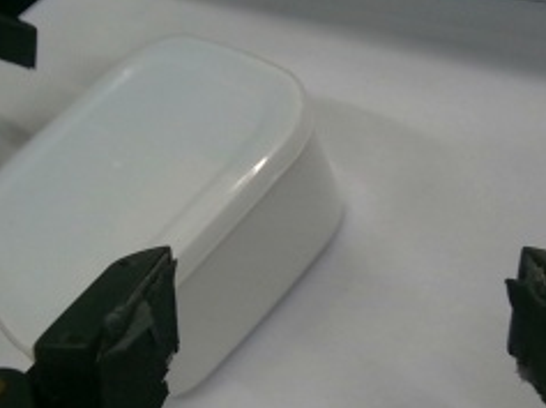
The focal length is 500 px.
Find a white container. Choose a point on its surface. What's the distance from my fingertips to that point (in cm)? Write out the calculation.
Where the fingertips would meet: at (340, 280), depth ≈ 11.2 cm
White container: at (178, 162), depth ≈ 16.8 cm
Forward = object depth − fingertip depth = 16.8 − 11.2 = 5.6 cm
Right of the fingertips ≈ -5.0 cm
Down from the fingertips ≈ -3.6 cm
Total distance = √(forward² + right² + down²) = √(5.6² + (-5.0)² + (-3.6)²) = 8.3 cm
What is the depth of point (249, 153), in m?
0.16
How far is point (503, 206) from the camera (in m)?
0.19
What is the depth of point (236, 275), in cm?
17.5
